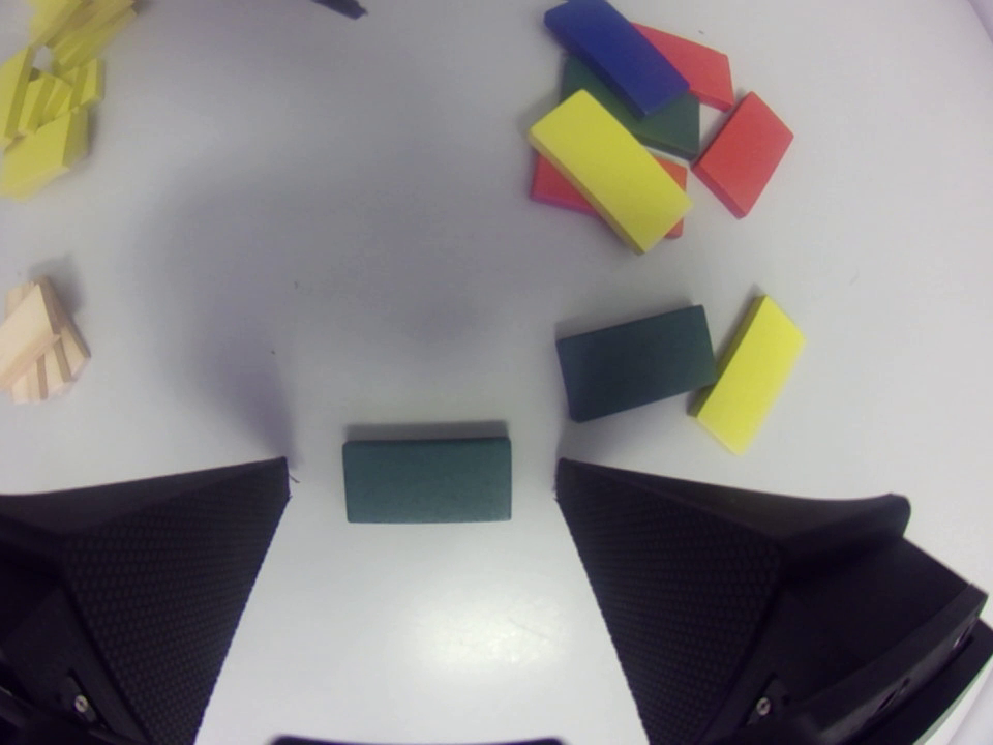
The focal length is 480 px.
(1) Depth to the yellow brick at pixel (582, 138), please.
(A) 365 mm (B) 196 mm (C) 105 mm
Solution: (C)
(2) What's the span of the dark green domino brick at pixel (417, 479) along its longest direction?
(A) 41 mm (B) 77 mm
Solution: (A)
